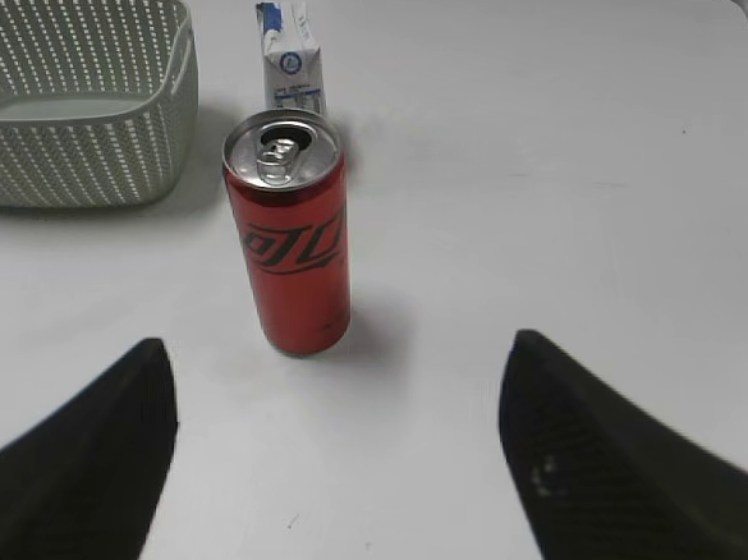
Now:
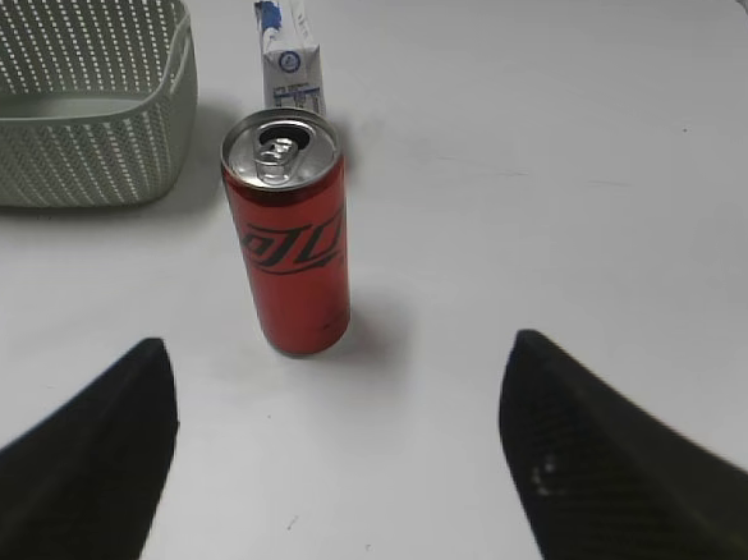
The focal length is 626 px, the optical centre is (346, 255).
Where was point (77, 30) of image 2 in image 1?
[79, 31]
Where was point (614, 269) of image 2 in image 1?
[614, 270]
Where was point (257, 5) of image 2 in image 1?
[258, 7]
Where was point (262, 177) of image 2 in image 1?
[264, 177]
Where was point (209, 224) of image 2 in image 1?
[210, 224]
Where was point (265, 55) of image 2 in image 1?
[266, 56]
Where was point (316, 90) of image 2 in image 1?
[317, 91]
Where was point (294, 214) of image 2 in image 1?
[295, 214]
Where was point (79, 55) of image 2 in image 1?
[81, 56]
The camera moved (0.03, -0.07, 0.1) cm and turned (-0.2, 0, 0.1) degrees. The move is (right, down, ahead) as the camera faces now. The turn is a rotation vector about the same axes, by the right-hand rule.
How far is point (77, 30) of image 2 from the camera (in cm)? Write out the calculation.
Same point in image 1: (79, 31)
Lens distortion: small
Without the rotation = (79, 31) rotated by (0.2, 0, -0.1) degrees = (78, 29)
Shift in x = 78 - 77 = 1 px, too small to triangulate
Estimated depth ~ 50.7 cm
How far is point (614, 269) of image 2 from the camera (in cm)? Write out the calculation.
Same point in image 1: (614, 270)
Lens distortion: small
Without the rotation = (614, 270) rotated by (0.2, 0, -0.1) degrees = (614, 267)
Shift in y = 267 - 269 = -2 px, too small to triangulate
Estimated depth ~ 40.1 cm
